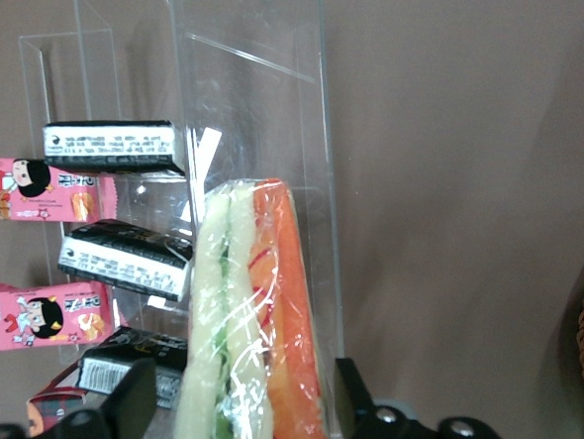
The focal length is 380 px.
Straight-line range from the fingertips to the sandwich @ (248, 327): 2.3 cm.
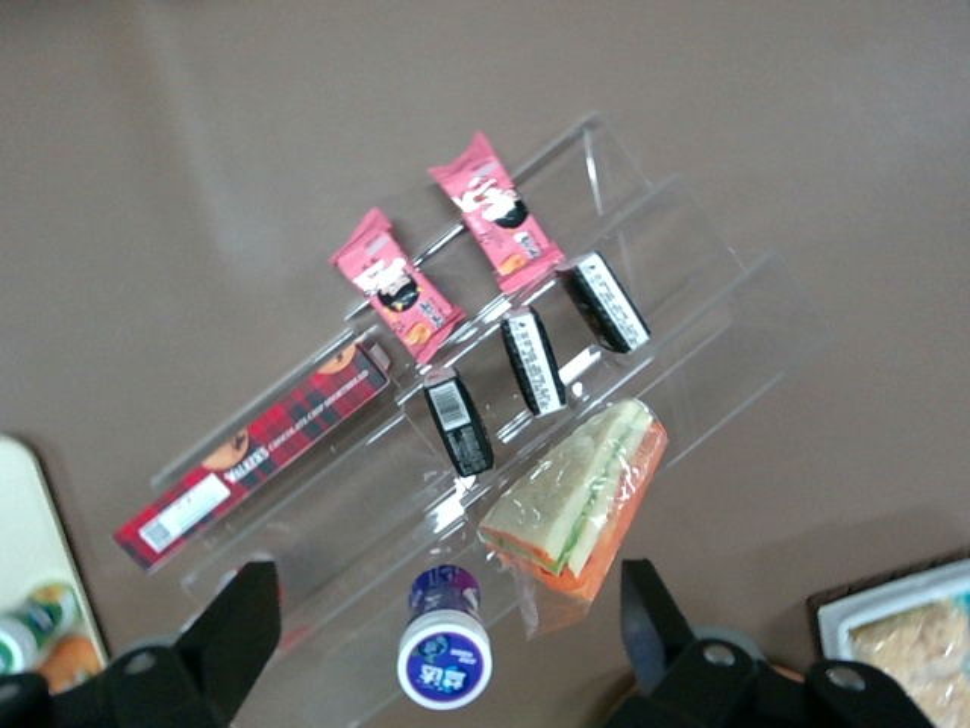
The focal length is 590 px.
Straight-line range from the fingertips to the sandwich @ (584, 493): 19.7 cm.
